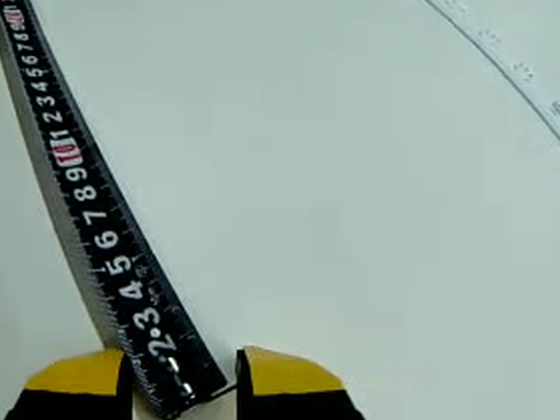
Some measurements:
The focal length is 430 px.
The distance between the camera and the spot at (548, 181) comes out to 25 cm.
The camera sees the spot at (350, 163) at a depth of 20 cm.
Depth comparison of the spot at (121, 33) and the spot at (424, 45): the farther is the spot at (424, 45).
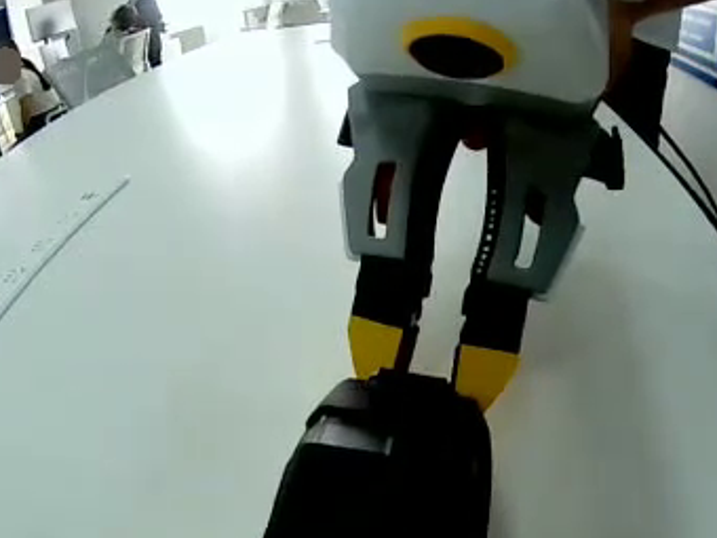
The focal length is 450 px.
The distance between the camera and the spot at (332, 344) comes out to 21 cm.
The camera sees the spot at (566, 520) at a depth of 13 cm.
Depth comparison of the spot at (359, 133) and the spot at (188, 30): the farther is the spot at (188, 30).
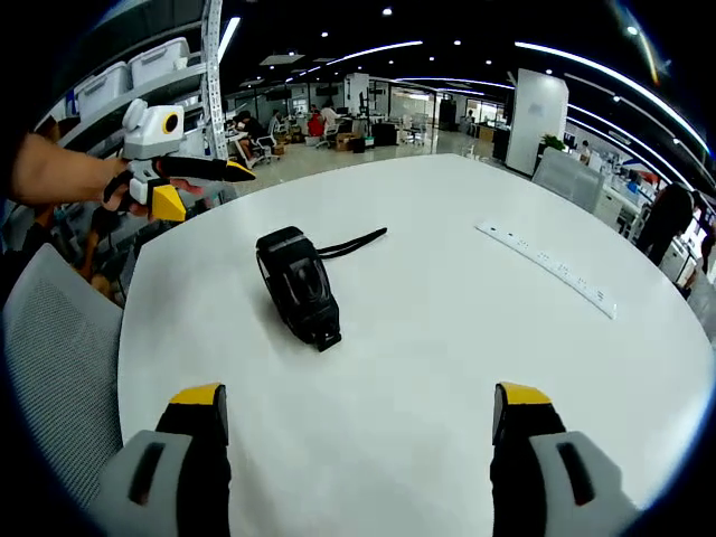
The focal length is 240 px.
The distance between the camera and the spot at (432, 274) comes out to 28 cm.
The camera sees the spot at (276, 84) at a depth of 423 cm.
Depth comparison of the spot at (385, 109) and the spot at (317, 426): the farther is the spot at (385, 109).
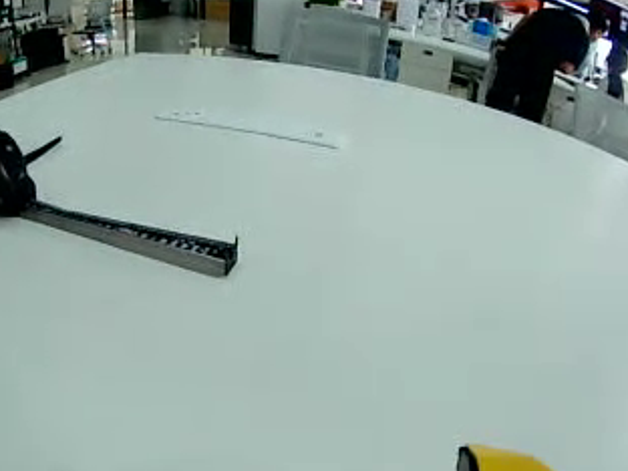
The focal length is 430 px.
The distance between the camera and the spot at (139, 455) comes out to 19 cm.
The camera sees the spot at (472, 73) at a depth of 341 cm.
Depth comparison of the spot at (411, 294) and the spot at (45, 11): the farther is the spot at (45, 11).
